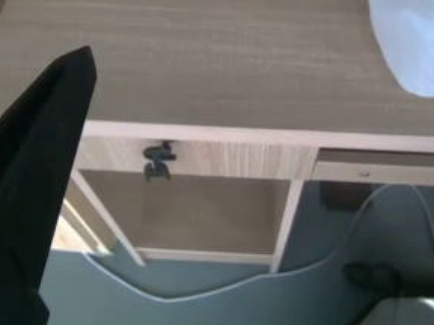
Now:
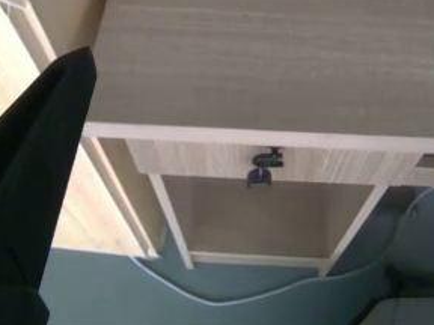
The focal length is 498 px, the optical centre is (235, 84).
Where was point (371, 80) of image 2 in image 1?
[259, 73]
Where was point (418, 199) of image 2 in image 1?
[372, 196]
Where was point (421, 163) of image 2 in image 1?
[319, 157]
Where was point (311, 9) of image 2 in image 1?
[209, 3]
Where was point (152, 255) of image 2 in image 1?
[103, 251]
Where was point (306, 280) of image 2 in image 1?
[257, 277]
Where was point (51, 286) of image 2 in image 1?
hidden
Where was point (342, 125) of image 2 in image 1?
[223, 117]
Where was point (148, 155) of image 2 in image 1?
hidden
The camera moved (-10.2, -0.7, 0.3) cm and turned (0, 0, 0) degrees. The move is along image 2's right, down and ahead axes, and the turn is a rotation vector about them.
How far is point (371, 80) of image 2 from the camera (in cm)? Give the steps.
Same point in image 1: (259, 73)
Lens distortion: small
With the camera's turn undone = (259, 73) rotated by (0, 0, 0) degrees = (259, 73)
Disparity in x = 259 − 371 = -112 px
Pixels from centre = 259 − 235 = 24 px
Depth = (focal length × move right − pixels from centre × move ahead) / disparity = (498 × (-10.2) − 24 × 0.3) / (-112) = (-5079.6 − 7.2) / (-112) = -5086.8 / (-112) = 45.4 cm
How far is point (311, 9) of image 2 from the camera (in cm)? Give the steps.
Same point in image 1: (209, 3)
Lens distortion: small
With the camera's turn undone = (209, 3) rotated by (0, 0, 0) degrees = (209, 3)
Disparity in x = 209 − 311 = -102 px
Pixels from centre = 209 − 235 = -26 px
Depth = (focal length × move right − pixels from centre × move ahead) / disparity = (498 × (-10.2) − (-26) × 0.3) / (-102) = (-5079.6 − (-7.8)) / (-102) = -5071.8 / (-102) = 49.7 cm
